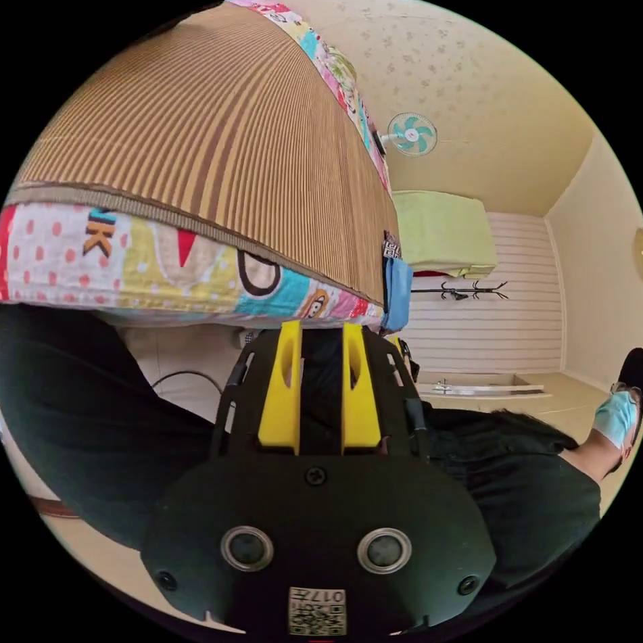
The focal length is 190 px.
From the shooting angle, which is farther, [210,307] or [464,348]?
[464,348]

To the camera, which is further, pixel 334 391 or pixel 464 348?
pixel 464 348

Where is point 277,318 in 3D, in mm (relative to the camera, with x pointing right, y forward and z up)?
(-69, 294, 6)

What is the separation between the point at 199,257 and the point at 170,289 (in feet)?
0.131

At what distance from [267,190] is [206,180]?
91mm

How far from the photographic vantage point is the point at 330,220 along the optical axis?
37.2cm

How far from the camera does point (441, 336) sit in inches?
82.18

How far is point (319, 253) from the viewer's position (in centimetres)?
32.6

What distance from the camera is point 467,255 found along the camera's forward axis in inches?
64.87

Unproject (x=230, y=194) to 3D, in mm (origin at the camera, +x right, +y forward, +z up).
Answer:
(-94, 160, 133)

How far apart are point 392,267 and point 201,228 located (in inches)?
33.63

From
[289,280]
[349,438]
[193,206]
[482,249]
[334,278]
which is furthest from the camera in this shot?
[482,249]

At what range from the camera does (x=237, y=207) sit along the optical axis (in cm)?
17.0

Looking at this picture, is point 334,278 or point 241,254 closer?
point 241,254

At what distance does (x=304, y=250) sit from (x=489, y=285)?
8.302 ft

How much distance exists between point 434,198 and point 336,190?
2.125 metres

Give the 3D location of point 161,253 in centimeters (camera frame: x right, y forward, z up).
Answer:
(-13.2, 11.8, 5.7)

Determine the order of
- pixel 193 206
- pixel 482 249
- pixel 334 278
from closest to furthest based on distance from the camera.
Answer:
pixel 193 206 < pixel 334 278 < pixel 482 249

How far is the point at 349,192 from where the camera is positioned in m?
0.493

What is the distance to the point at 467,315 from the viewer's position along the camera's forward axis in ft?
6.253

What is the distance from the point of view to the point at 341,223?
1.375 ft

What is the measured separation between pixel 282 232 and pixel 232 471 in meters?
0.255

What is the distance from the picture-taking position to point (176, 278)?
5.47 inches
